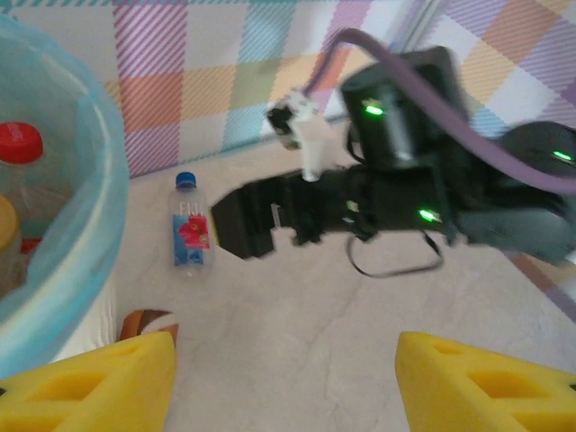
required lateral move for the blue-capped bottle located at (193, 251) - Left.
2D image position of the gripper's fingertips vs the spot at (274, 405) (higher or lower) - Higher.
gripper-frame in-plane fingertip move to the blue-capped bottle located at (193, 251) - Left 4.6 in, down 6.6 in.
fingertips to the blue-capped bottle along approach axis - 12.7 in.
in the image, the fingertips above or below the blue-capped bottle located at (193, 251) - Below.
